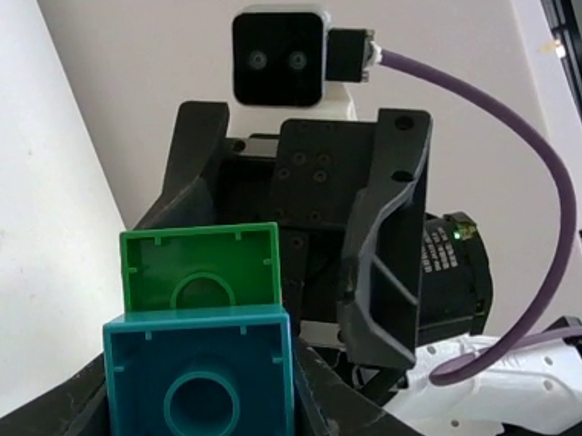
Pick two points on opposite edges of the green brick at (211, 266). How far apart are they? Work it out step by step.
Physical span: about 3.2 cm
Endpoints: (122, 272), (280, 262)
Apparent span = sqrt((280 - 122)^2 + (272 - 262)^2) = 158 px
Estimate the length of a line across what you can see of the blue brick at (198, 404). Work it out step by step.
Physical span: about 3.2 cm
Endpoints: (111, 410), (293, 399)
Apparent span = sqrt((293 - 111)^2 + (410 - 399)^2) = 182 px
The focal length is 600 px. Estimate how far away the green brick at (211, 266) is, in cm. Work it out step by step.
Distance = focal length * physical span / apparent span = 600 * 3.2 / 158 = 12.2 cm
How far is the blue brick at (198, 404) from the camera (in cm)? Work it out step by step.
Distance = focal length * physical span / apparent span = 600 * 3.2 / 182 = 10.5 cm
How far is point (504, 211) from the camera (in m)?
0.748
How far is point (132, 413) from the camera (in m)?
0.107
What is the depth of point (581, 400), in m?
0.422
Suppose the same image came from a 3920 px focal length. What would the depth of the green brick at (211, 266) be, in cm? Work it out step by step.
Distance = focal length * physical span / apparent span = 3920 * 3.2 / 158 = 79.4 cm
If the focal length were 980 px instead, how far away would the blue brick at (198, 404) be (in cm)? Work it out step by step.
Distance = focal length * physical span / apparent span = 980 * 3.2 / 182 = 17.2 cm
